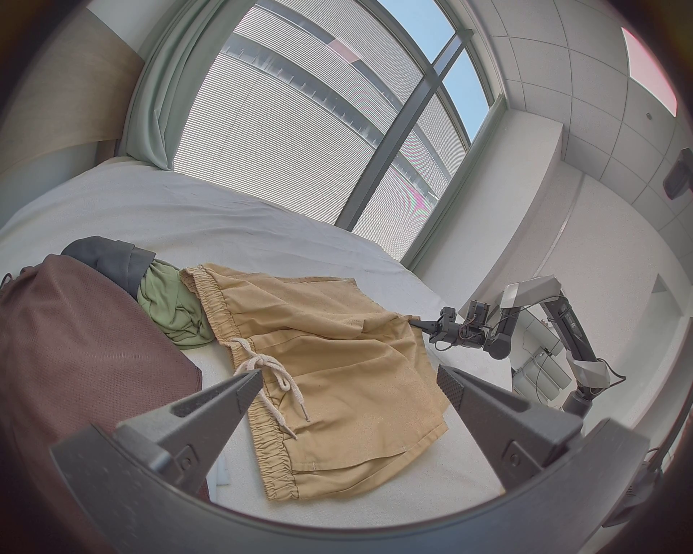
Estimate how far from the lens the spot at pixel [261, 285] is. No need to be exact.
about 0.3 meters
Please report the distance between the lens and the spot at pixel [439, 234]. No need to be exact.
about 2.0 meters
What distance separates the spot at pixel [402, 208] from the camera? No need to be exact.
about 1.7 meters
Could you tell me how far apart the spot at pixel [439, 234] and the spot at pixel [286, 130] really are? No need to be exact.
about 1.8 meters
